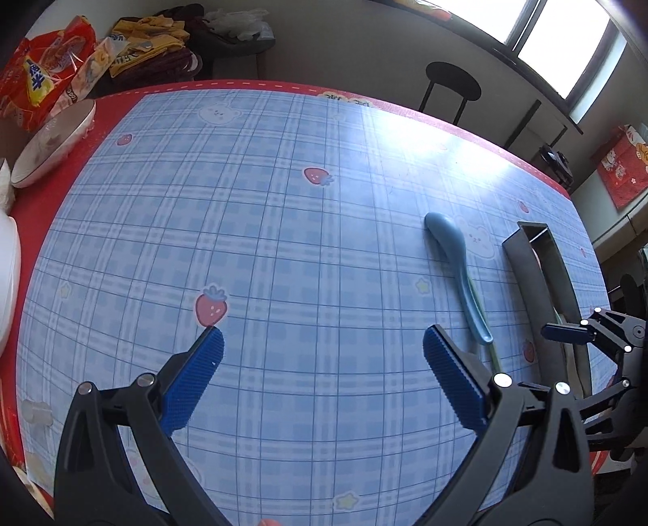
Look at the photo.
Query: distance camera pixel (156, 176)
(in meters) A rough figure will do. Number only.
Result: 0.21
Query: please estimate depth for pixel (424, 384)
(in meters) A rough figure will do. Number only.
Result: 0.17
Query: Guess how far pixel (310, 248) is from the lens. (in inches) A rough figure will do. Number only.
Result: 8
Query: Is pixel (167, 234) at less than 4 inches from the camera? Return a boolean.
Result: False
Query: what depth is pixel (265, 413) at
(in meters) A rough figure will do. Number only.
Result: 0.14
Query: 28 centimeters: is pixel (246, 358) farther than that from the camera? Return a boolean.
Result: False
